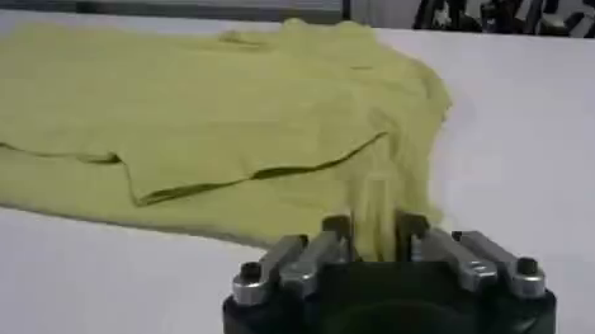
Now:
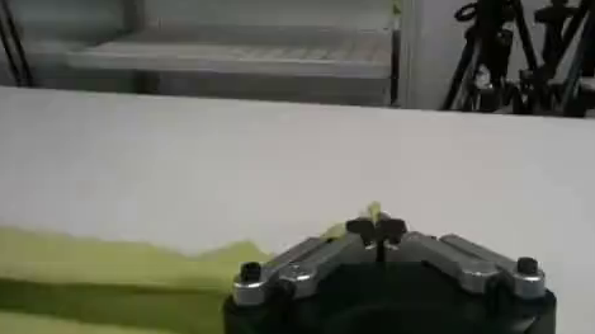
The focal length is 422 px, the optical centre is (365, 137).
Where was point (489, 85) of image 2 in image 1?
[448, 20]
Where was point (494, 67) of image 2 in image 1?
[452, 0]
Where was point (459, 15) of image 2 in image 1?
out of view
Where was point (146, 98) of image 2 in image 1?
[64, 16]
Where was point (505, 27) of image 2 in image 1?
out of view
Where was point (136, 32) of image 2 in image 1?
out of view
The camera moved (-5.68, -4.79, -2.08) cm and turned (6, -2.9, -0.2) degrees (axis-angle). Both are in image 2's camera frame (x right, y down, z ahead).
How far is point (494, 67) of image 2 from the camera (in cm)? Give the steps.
Match in image 1: (452, 0)
Lens distortion: small
With the camera's turn undone = (452, 0) rotated by (-6, 2.9, 0.2) degrees = (472, 46)
Shift in x = 472 - 494 = -22 px
Pixels from centre = 472 - 365 = 107 px
Depth = (focal length * move right - pixels from centre * move ahead) / shift = (422 * (-5.68) - 107 * (-2.08)) / (-22) = (-2396.96 - (-222.56)) / (-22) = -2174.4 / (-22) = 98.8 cm
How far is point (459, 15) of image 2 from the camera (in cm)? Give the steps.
Match in image 1: out of view, so can't triangulate
Depth by eye: about 122.2 cm
